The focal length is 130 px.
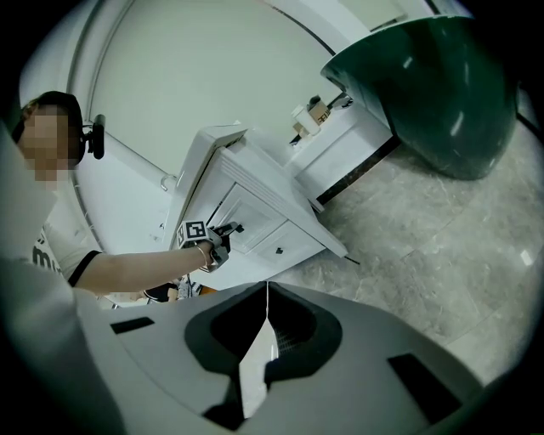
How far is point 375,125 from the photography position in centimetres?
53.6

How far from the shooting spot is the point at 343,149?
66.0 cm

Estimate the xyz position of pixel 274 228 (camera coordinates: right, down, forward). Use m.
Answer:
(0.013, 0.040, 0.479)

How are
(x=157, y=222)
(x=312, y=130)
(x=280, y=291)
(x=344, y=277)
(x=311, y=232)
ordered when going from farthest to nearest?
(x=157, y=222), (x=312, y=130), (x=344, y=277), (x=311, y=232), (x=280, y=291)

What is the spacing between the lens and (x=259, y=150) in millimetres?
651

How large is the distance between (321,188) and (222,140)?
2.382ft

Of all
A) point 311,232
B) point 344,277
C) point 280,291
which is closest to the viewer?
point 280,291

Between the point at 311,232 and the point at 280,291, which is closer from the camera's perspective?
the point at 280,291

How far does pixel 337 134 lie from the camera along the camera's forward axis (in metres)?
0.610

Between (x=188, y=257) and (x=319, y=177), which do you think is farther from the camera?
(x=319, y=177)

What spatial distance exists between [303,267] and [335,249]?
282 mm

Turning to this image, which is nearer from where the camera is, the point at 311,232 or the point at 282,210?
the point at 282,210

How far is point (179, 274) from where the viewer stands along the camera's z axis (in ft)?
0.806

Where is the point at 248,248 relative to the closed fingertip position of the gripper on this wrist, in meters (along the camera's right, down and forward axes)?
(-0.091, 0.081, 0.451)

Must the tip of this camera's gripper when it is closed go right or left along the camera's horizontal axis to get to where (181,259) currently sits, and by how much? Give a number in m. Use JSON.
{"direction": "left", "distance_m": 0.199}

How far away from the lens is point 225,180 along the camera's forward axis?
1.133 feet

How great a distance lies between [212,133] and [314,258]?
78.4 cm

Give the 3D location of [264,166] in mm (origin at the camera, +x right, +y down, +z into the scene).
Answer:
(-29, -256, 601)

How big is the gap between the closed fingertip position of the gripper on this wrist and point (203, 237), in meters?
0.272

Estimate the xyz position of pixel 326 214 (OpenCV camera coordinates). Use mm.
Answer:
(392, -27, 855)

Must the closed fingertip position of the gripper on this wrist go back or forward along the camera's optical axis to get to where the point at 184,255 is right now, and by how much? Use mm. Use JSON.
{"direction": "forward", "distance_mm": 162}

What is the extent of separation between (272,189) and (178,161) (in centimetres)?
98.6

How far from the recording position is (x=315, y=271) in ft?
2.299

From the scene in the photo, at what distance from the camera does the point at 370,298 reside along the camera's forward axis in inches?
16.29

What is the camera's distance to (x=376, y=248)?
50.0cm

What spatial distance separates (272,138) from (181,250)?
0.742 m

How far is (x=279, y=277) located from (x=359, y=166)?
957mm
